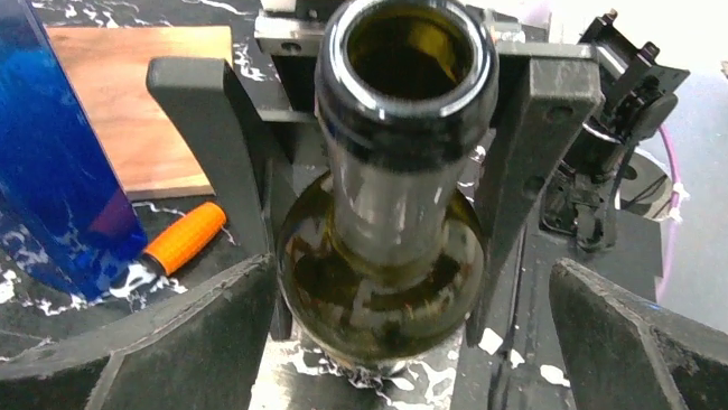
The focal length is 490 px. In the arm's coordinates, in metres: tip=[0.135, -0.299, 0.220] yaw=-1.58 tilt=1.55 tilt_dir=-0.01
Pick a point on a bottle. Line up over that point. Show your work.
Bottle: pixel (380, 250)
Going straight down, the gripper lands at: (411, 267)
Offset right in the image ≈ -0.012 m
Offset up in the image ≈ -0.013 m (as if seen from straight overhead; perspective puts the point's pixel above the landing spot)
Image right, in the arm's axes = (cos(yaw), sin(yaw)) = (cos(-1.58), sin(-1.58)) = (-0.009, -1.000)
Image up, in the arm's axes = (-sin(yaw), cos(yaw)) = (1.000, -0.009)
Move = offset right × image right + offset up × image up = -0.012 × (-0.009, -1.000) + (-0.013) × (1.000, -0.009) = (-0.013, 0.012) m
Target = tip + move = (0.135, -0.299) + (-0.013, 0.012) = (0.122, -0.287) m
Distance to move = √((-0.013)² + 0.012²) = 0.018 m
Lined up before the move (within 0.02 m)? 0.018 < 0.02, so yes
